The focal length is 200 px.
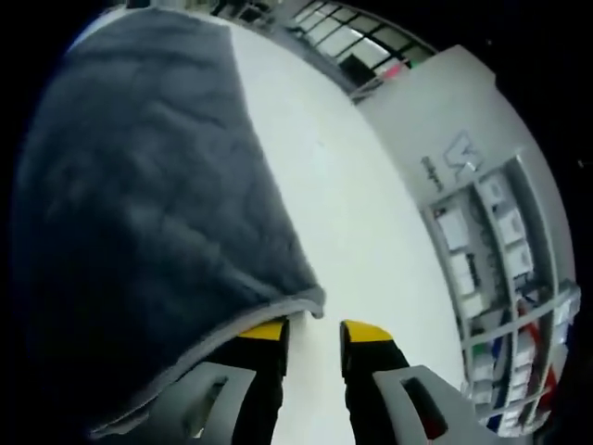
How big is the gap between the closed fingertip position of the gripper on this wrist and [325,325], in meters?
0.02

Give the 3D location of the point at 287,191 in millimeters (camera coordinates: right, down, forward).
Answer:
(-19, -35, 170)

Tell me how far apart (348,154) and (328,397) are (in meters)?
0.35

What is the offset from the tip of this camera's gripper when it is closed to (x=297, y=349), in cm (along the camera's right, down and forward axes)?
(-1.8, 2.1, -1.6)

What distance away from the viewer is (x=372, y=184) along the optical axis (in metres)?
0.36

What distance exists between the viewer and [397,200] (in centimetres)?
45.6

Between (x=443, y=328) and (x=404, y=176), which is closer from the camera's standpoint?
(x=443, y=328)

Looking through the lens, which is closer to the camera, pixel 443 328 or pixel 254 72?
pixel 254 72

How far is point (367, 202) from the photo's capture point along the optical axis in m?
0.30

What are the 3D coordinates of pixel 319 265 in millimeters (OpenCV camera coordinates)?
(8, 28, 159)

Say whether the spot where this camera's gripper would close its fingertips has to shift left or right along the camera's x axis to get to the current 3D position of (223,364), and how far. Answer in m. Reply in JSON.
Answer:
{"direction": "left", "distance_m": 0.043}

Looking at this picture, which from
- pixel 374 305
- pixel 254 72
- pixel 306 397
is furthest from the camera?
pixel 254 72

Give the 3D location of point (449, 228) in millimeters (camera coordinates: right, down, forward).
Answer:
(1410, -32, 1612)

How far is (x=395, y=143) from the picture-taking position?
2191 mm

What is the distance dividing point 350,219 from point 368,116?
8.956 feet

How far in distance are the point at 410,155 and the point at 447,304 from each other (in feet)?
6.99

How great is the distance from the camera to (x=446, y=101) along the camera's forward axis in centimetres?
161.6

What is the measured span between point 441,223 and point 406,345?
75.29 inches

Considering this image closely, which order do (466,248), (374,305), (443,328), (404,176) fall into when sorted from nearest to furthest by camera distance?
(374,305) → (443,328) → (466,248) → (404,176)

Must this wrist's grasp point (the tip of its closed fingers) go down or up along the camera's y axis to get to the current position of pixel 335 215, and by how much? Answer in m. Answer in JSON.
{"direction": "up", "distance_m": 0.073}

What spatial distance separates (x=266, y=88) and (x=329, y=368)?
0.35 meters

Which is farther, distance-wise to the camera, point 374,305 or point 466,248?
point 466,248

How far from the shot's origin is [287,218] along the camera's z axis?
155mm

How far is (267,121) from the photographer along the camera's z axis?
0.20 metres

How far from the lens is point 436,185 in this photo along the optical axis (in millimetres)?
1950

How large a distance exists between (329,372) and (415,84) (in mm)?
2990

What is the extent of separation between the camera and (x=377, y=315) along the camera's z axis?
0.19 m
